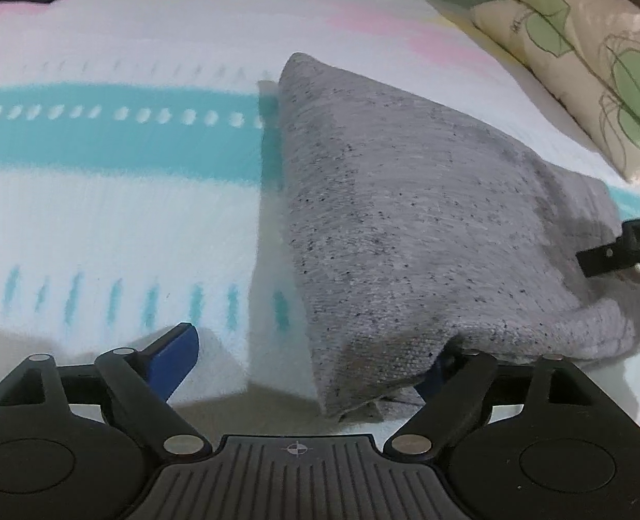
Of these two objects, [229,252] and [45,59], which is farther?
[45,59]

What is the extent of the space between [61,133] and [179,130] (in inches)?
3.22

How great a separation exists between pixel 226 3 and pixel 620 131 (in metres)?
0.594

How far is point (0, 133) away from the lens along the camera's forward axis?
187mm

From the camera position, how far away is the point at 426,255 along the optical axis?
0.159 m

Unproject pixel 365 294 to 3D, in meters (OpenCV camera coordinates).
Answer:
(0.017, 0.013, 0.147)

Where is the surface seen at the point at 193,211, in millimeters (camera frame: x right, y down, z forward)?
(-66, -26, 196)

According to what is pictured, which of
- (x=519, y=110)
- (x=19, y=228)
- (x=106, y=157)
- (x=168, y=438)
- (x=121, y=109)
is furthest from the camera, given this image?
(x=519, y=110)

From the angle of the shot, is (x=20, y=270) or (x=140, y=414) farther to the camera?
(x=20, y=270)

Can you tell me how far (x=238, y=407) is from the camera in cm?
14.4

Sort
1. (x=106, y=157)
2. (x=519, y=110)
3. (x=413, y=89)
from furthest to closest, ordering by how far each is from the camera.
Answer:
1. (x=519, y=110)
2. (x=413, y=89)
3. (x=106, y=157)

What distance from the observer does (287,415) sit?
0.484ft

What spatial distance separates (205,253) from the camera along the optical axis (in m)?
0.183

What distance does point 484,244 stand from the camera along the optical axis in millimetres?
173

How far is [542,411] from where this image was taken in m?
0.068

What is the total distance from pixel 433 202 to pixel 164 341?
136 mm

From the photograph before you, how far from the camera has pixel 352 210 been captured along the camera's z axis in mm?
174

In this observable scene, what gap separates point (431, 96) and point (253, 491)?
1.332ft

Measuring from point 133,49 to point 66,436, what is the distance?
34.5cm

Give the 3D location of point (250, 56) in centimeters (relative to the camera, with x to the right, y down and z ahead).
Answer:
(-6.4, -19.0, 32.3)

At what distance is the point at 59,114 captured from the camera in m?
0.212

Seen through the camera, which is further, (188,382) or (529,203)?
(529,203)

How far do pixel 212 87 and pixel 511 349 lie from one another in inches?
10.58
